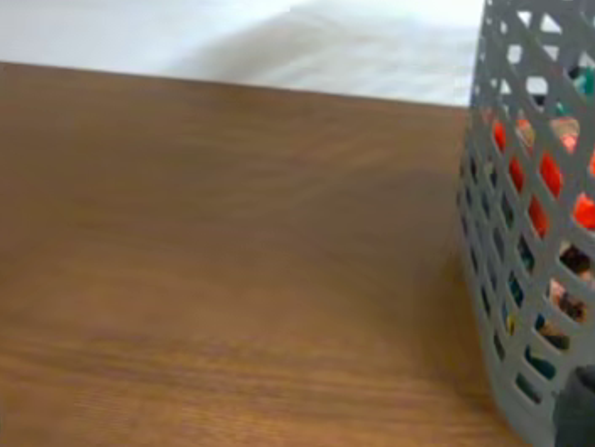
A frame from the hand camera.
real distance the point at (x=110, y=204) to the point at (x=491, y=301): 0.310 m
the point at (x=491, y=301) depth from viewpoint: 0.322 m
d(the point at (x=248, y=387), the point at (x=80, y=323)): 0.122 m
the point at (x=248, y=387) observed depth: 0.332 m
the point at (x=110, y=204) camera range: 0.459 m
